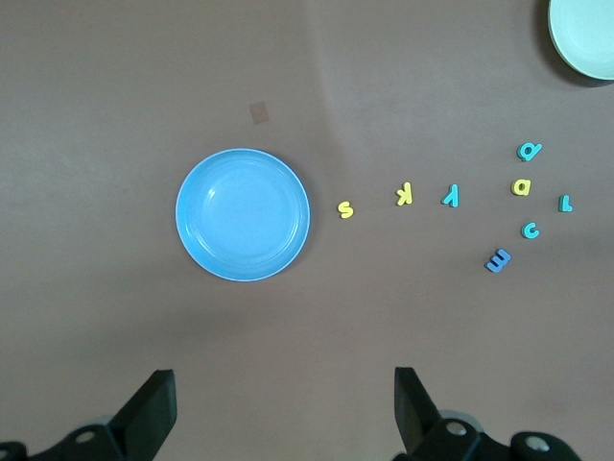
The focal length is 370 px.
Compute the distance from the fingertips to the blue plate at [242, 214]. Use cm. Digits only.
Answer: 42.6
